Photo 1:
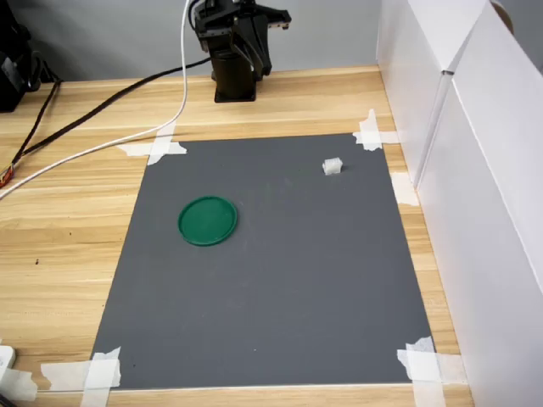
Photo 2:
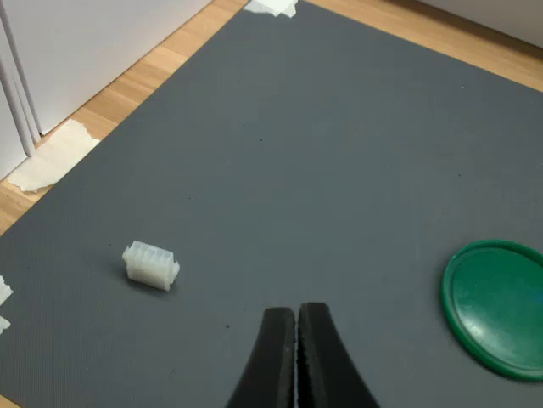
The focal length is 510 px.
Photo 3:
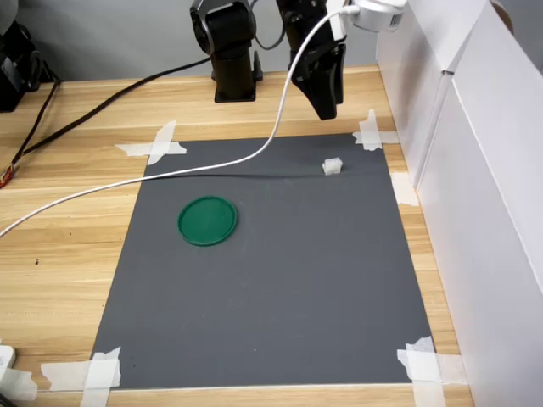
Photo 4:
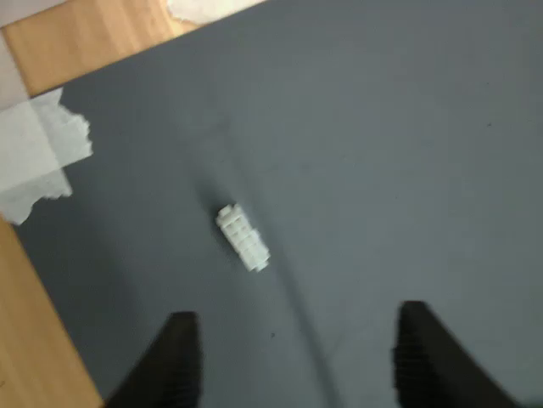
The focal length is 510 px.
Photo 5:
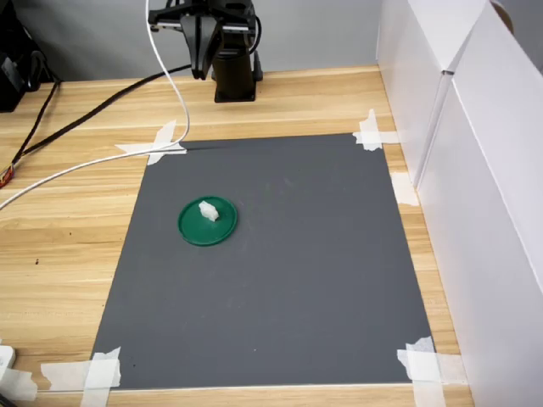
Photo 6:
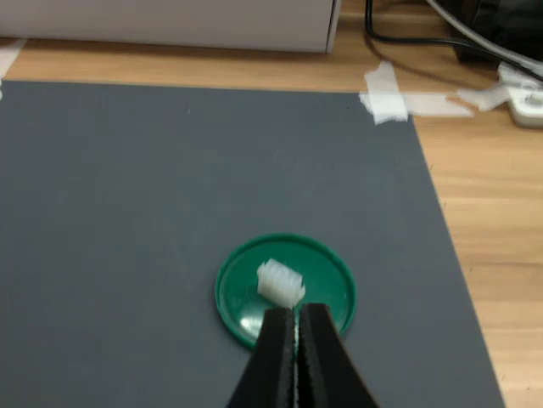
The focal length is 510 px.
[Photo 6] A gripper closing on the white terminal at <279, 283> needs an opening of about 0.023 m.
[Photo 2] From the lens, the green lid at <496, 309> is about 0.303 m away.
